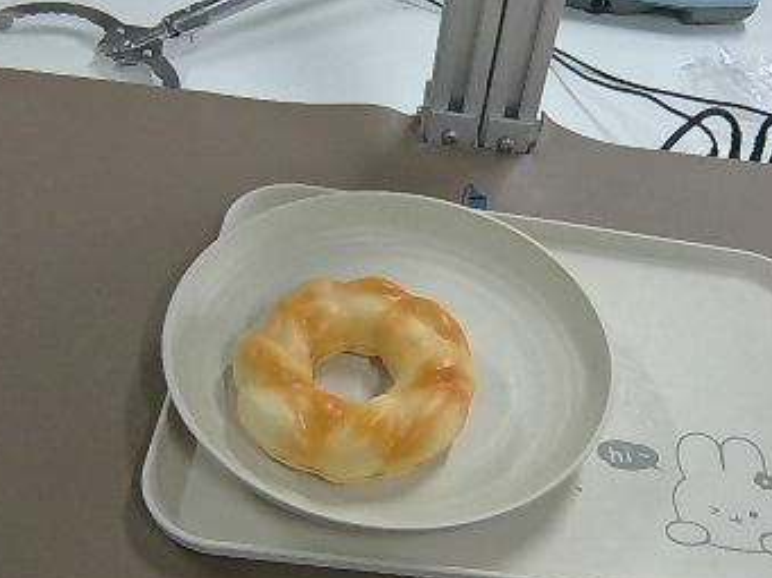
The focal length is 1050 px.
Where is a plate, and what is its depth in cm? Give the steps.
Pixel: (530, 325)
Edges: (164, 361), (610, 361)
Span in pixels = 610 - 164 = 446 px
True span ≈ 19.6 cm
Depth = focal length · true span / span in pixels = 1050 · 19.6 / 446 = 46.1 cm
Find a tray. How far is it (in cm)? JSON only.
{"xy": [716, 499], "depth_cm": 46.7}
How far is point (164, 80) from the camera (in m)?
0.771
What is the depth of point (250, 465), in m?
0.423
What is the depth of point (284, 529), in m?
0.416
